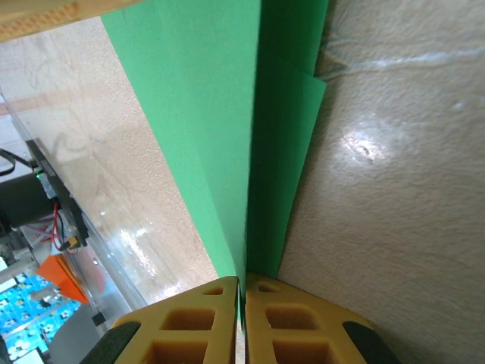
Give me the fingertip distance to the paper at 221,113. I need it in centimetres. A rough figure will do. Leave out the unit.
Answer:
5
